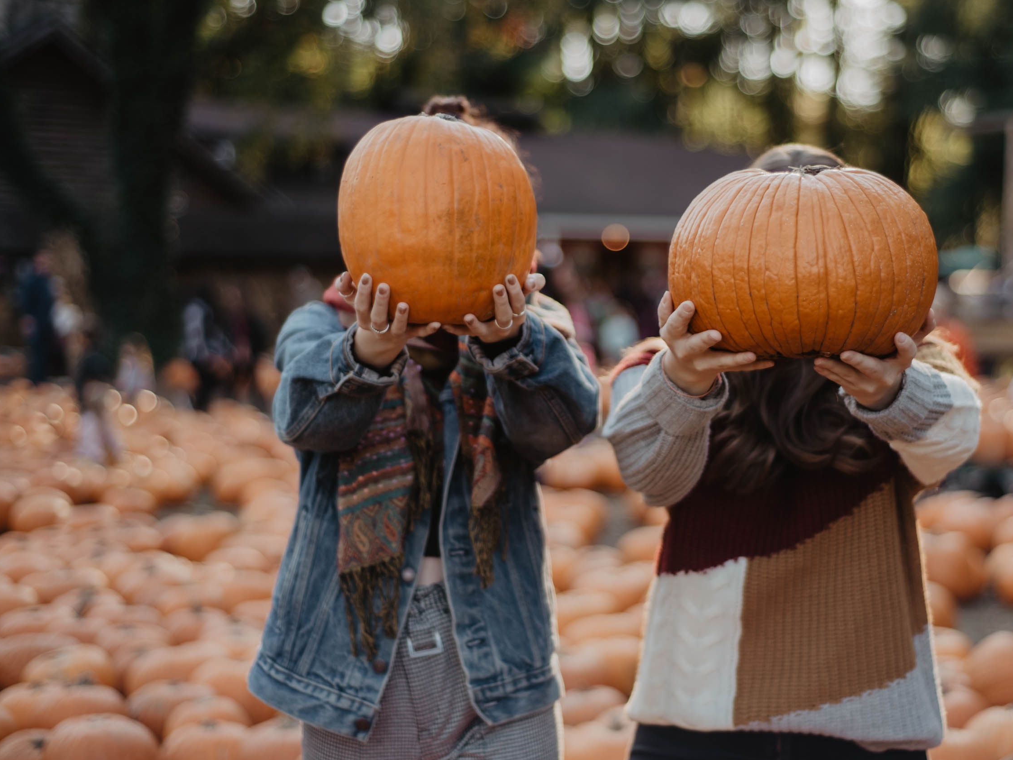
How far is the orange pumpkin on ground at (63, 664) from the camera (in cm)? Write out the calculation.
Endpoints: (23, 669), (115, 673)
Actual size ≈ 34.1 cm
Size in pixels = √((115 − 23)² + (673 − 669)²) = 92 px
Focal length ≈ 1020 px
Depth = focal length × actual size / size in pixels = 1020 × 34.1 / 92 = 378.1 cm
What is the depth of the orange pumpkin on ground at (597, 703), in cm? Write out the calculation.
Endpoints: (561, 708), (626, 698)
Actual size ≈ 23.2 cm
Size in pixels = √((626 − 561)² + (708 − 698)²) = 66 px
Depth = focal length × actual size / size in pixels = 1020 × 23.2 / 66 = 358.5 cm
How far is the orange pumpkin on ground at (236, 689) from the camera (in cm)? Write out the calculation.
Endpoints: (202, 663), (276, 714)
Actual size ≈ 32.9 cm
Size in pixels = √((276 − 202)² + (714 − 663)²) = 90 px
Depth = focal length × actual size / size in pixels = 1020 × 32.9 / 90 = 372.9 cm
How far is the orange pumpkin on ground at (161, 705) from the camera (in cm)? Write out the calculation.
Endpoints: (148, 727), (205, 685)
Actual size ≈ 24.7 cm
Size in pixels = √((205 − 148)² + (727 − 685)²) = 71 px
Depth = focal length × actual size / size in pixels = 1020 × 24.7 / 71 = 354.8 cm
